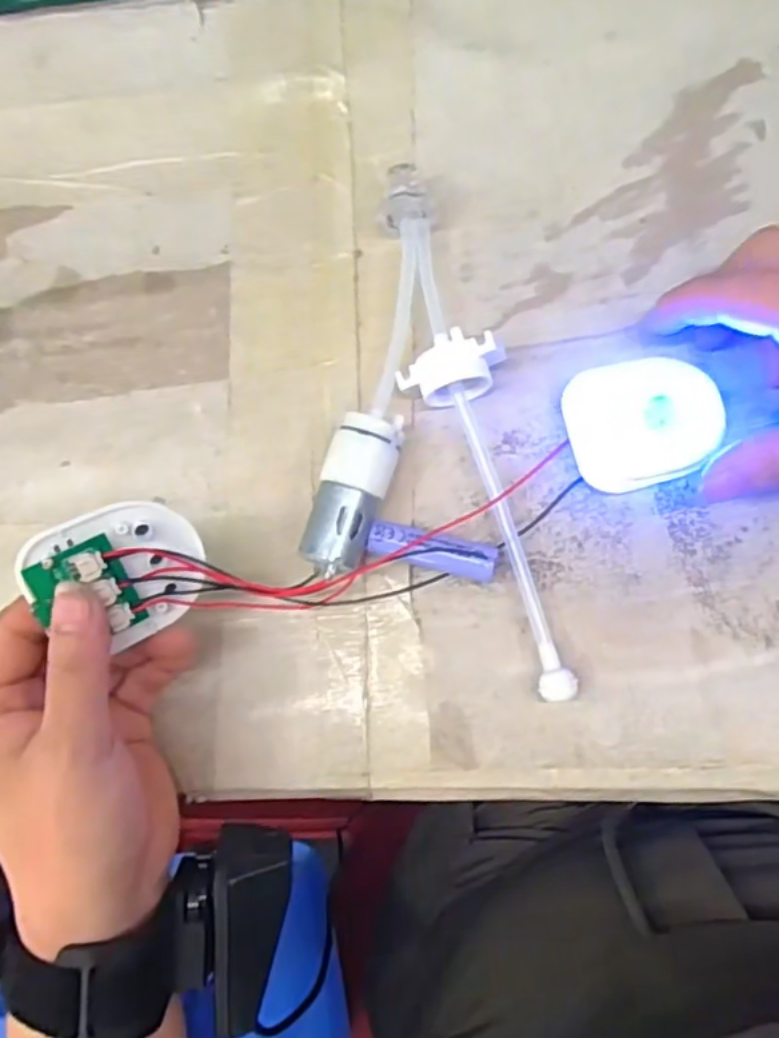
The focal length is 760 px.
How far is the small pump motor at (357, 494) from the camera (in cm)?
29.4
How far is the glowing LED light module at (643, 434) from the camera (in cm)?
29.0
